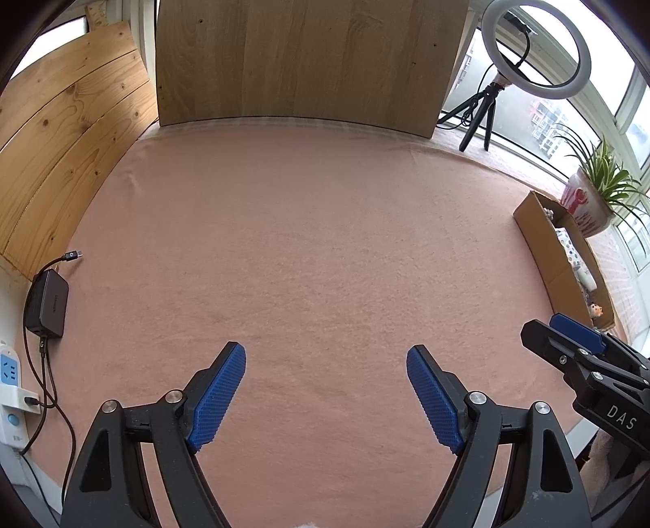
Measured from the camera, is pixel (x=433, y=190) farther than pixel (x=506, y=288)? -> yes
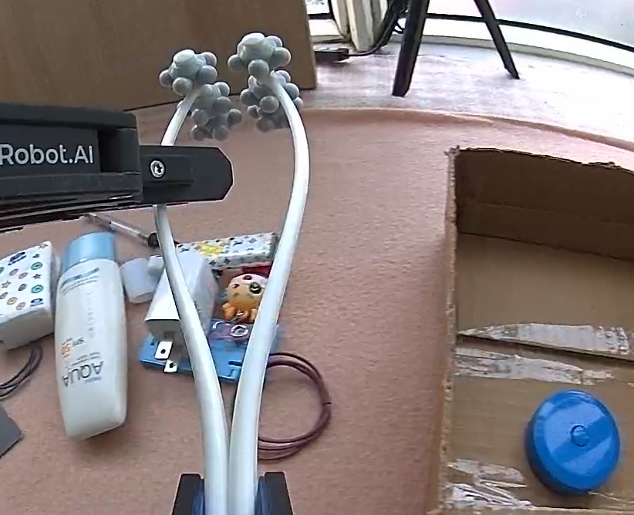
Measured from the camera, is pixel (x=467, y=363) farther than pixel (x=523, y=464)? -> yes
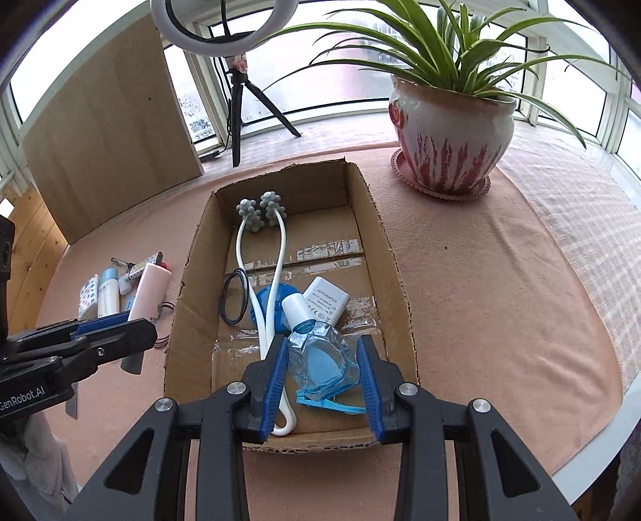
Measured from the camera, is pixel (x=273, y=289) farther than pixel (x=158, y=127)? -> no
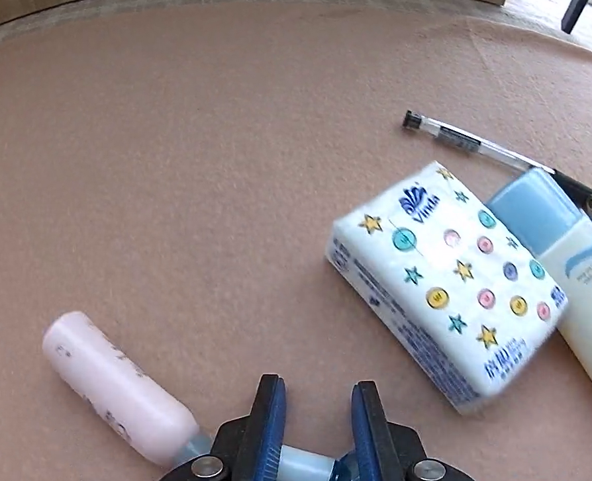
Measured from the camera, is pixel (x=468, y=320) farther than pixel (x=200, y=29)? -> no
